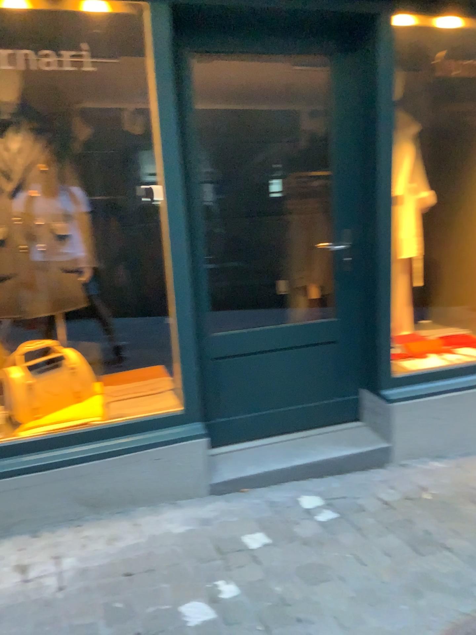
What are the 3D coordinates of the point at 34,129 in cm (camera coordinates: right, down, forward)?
(-82, -74, 212)

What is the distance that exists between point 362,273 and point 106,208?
1.28 m

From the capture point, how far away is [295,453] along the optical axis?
2512 mm

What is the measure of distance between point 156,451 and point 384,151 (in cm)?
168

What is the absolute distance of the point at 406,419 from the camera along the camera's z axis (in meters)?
2.56

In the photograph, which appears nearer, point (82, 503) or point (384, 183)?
point (82, 503)

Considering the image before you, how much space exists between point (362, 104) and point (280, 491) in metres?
1.83

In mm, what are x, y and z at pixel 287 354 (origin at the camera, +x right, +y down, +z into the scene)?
(253, 221, 2621)

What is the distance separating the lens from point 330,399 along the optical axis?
272 centimetres

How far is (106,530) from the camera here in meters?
2.07

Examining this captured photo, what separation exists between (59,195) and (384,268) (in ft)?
5.14

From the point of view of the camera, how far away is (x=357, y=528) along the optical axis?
80.5 inches

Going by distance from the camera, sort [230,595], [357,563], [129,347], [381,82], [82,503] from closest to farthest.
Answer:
[230,595] → [357,563] → [82,503] → [381,82] → [129,347]

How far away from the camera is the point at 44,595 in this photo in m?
1.72

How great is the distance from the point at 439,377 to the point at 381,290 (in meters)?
0.53

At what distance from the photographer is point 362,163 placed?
2535 millimetres

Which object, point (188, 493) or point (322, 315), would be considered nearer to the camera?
point (188, 493)

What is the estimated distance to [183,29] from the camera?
2.20 metres

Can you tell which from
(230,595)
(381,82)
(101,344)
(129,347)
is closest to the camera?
(230,595)

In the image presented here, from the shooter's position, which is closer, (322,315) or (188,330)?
(188,330)

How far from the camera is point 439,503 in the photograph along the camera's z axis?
7.25 ft

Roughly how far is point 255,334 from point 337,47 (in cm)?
138

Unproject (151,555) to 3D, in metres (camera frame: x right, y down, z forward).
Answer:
(-0.31, 0.89, 1.90)
